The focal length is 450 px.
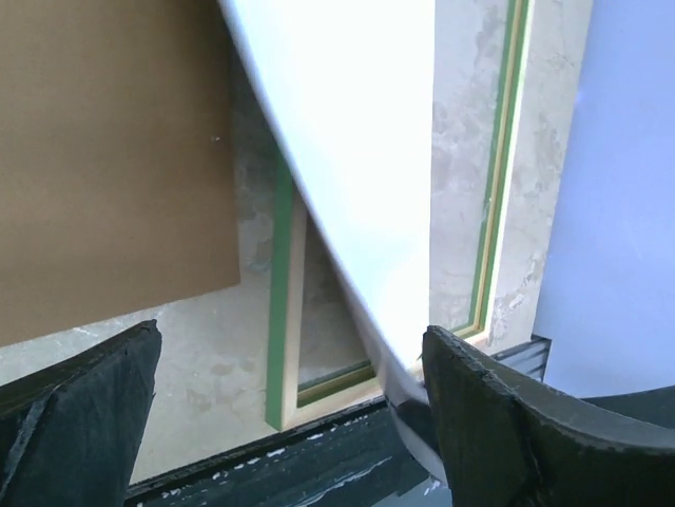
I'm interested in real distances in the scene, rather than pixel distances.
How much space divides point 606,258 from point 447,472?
2.425 feet

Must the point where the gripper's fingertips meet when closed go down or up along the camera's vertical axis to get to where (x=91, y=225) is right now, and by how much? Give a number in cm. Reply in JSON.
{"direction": "up", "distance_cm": 4.0}

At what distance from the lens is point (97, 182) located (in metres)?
0.23

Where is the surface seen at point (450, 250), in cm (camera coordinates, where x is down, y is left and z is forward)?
(-0.3, -12.4, 50.5)

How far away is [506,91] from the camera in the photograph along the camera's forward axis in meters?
0.52

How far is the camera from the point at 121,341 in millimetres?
116

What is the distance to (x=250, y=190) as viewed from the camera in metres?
0.30

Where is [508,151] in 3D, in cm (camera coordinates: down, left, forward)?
(-11.8, -19.8, 53.3)

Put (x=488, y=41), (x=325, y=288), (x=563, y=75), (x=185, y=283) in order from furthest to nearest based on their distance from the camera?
1. (x=563, y=75)
2. (x=488, y=41)
3. (x=325, y=288)
4. (x=185, y=283)

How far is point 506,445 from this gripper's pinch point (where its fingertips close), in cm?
7.9

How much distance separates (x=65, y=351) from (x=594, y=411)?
0.814 ft

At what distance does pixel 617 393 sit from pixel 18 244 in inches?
32.46

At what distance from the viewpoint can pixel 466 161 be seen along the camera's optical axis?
492mm

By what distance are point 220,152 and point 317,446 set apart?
276mm

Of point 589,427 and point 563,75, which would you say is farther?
point 563,75

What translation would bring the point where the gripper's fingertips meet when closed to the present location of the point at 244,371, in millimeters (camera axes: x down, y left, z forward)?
(60, 54, 180)

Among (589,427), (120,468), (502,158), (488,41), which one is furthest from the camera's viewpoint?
(502,158)

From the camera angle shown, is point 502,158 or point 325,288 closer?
point 325,288

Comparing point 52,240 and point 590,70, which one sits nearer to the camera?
point 52,240

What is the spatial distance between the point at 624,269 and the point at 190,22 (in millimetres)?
727

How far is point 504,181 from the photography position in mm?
541

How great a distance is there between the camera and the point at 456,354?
11.5 centimetres

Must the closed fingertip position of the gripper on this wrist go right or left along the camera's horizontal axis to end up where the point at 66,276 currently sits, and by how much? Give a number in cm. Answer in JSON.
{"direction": "left", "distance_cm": 12.6}

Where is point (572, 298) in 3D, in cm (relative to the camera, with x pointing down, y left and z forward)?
(7.6, -39.4, 77.7)

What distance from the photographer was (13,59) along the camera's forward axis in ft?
0.64

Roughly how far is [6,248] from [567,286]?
797 millimetres

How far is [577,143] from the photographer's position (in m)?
0.77
